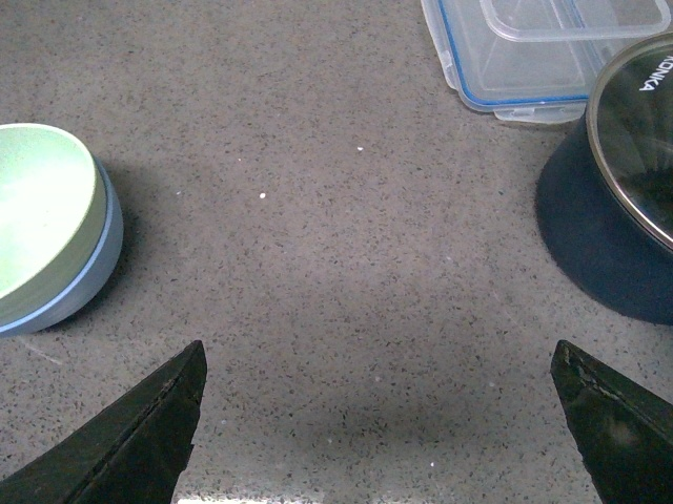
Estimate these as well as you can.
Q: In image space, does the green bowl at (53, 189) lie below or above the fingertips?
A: above
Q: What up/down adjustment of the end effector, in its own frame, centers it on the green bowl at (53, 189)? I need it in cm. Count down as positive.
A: 3
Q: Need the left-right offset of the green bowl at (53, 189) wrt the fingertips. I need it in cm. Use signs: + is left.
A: 20
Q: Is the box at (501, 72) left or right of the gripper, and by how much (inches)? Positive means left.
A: -4
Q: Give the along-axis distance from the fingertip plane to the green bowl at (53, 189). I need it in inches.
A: 8
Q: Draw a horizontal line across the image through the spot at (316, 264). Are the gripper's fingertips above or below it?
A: below
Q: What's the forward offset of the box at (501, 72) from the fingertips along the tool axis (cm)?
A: 26
